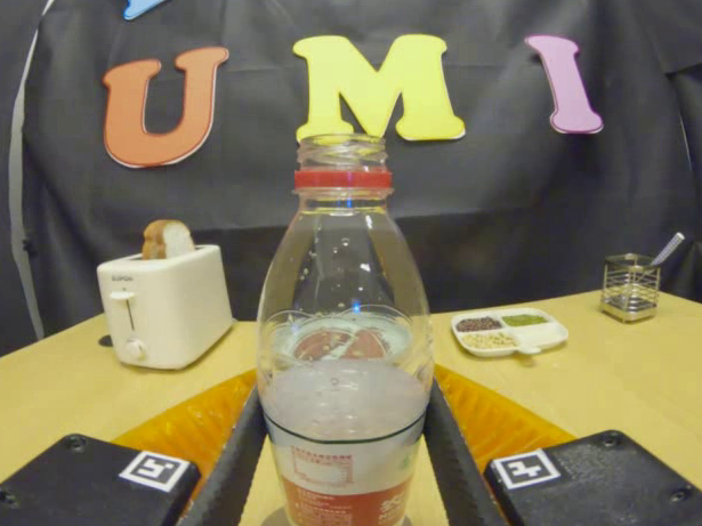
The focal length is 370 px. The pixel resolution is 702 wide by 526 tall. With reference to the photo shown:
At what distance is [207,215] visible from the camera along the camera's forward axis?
680 millimetres

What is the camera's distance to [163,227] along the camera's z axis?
0.489m

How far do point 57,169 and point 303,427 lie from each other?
91.5 centimetres

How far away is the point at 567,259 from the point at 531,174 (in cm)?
22.9

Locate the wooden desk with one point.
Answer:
(684, 387)

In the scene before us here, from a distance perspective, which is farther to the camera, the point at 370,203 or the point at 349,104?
the point at 349,104

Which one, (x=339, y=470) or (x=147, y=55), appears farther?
(x=147, y=55)

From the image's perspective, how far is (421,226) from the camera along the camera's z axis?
2.269 feet

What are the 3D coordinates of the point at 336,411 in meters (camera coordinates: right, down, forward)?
(-0.004, 0.050, 0.102)

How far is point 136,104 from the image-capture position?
0.658 m

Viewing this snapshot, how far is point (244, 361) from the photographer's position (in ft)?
1.544

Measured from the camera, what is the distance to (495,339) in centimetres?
46.5

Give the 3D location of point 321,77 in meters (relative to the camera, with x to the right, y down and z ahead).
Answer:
(-0.059, -0.431, 0.670)

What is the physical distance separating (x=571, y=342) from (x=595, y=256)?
43.0cm

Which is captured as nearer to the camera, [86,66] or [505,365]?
[505,365]

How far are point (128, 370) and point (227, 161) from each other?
0.476 metres

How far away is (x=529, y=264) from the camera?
0.716m

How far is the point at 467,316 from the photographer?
558mm
